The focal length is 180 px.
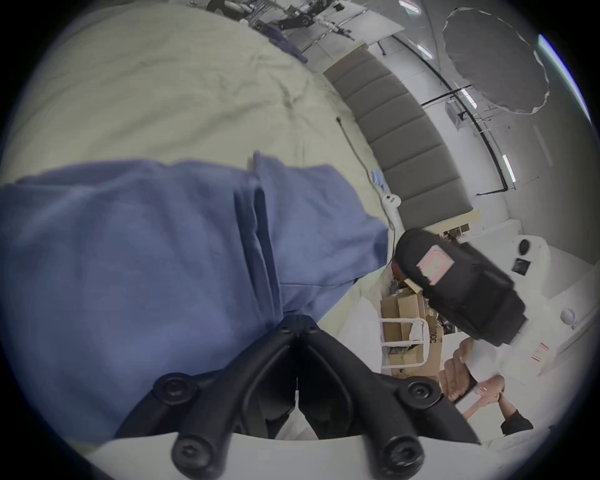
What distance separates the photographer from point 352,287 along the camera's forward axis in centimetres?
25.7

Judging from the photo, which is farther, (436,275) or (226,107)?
(226,107)

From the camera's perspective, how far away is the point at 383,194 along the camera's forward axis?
60.4 centimetres

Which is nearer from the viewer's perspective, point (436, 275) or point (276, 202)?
point (436, 275)

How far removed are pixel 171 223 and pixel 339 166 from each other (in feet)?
1.138

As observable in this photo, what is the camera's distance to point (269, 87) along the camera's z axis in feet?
0.847

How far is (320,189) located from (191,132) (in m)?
0.160

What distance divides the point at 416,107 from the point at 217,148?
0.915 meters

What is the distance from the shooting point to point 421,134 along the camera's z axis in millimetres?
581

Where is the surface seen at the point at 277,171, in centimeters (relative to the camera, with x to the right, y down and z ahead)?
(-2.4, -7.3, 17.7)

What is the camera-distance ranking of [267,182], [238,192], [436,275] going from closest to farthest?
[436,275] < [238,192] < [267,182]

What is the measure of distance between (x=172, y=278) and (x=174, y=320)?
25mm

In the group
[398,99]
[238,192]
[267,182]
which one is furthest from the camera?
[398,99]

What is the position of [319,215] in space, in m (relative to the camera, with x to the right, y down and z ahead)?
(0.022, -0.029, 0.198)

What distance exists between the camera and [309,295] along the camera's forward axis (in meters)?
0.161

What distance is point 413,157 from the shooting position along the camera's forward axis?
2.089 ft

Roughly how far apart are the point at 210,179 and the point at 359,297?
26.4 centimetres

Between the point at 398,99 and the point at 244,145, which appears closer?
the point at 244,145

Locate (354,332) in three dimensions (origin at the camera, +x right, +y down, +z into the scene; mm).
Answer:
(82, 137, 236)

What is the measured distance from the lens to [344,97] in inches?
29.83

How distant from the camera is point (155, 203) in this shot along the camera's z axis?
0.290 feet

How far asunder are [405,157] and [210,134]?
0.815 metres

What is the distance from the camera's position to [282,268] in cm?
14.7
